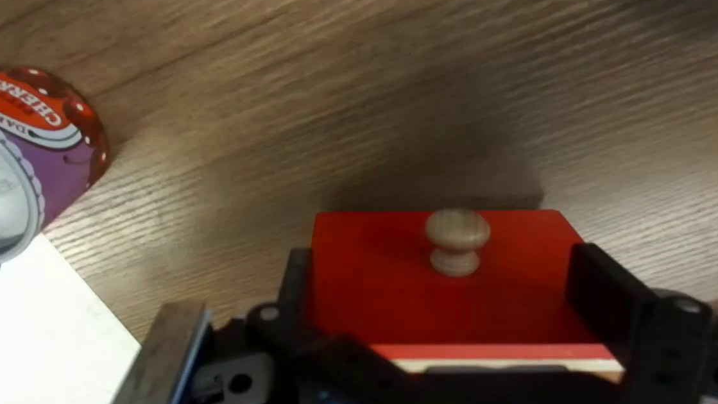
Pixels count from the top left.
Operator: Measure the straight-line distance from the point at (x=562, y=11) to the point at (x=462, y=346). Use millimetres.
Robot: About 140 millimetres.
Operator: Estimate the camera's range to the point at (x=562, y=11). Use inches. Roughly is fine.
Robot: About 7 inches.
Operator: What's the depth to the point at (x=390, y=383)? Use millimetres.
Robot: About 83 millimetres.
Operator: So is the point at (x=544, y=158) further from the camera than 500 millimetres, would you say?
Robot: No.
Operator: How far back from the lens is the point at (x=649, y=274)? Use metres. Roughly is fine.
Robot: About 0.25 metres.
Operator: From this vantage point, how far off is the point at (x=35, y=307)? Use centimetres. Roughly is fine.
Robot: About 27 centimetres.
